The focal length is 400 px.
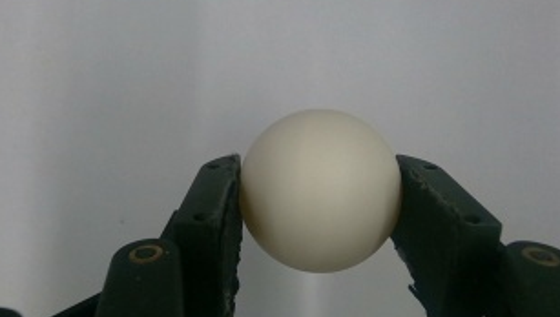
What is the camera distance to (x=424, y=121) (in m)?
0.176

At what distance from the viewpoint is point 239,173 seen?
0.089 m

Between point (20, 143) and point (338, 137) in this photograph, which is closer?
point (338, 137)

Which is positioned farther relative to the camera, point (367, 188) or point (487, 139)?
point (487, 139)

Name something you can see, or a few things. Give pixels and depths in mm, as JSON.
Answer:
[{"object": "white ball", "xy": [320, 190], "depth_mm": 76}]

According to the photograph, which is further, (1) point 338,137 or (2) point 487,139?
(2) point 487,139

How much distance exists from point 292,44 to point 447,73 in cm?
7.1

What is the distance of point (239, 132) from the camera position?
0.593 feet

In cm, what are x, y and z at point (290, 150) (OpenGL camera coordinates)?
(0.2, 0.2, -8.0)

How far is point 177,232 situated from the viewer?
0.068 m

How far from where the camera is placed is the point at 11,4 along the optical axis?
0.631 ft

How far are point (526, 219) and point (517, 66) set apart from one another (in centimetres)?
6.8

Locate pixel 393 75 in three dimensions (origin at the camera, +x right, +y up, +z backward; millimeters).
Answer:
(51, 37, -179)

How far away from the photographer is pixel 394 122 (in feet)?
0.580

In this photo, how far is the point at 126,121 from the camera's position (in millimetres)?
184

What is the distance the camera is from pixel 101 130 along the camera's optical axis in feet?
0.604

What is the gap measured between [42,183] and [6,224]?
26 mm

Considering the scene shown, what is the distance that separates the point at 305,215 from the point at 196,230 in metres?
0.021
